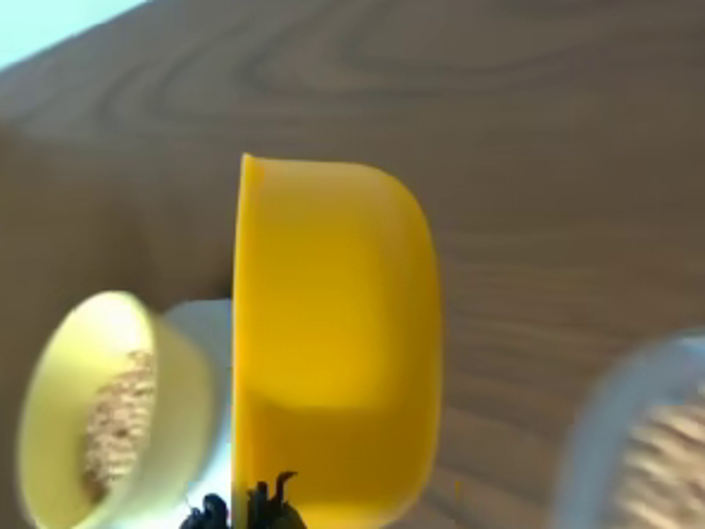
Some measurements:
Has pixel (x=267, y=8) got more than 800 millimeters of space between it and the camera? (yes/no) No
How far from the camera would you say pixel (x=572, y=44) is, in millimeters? 354 millimeters, roughly.
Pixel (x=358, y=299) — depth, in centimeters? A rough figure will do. It's roughly 11 centimeters from the lens.
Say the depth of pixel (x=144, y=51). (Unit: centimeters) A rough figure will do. That's 63 centimeters.
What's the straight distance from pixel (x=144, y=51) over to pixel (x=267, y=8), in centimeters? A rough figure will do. The distance is about 16 centimeters.
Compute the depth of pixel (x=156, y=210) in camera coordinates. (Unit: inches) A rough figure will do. I'd estimate 21 inches.
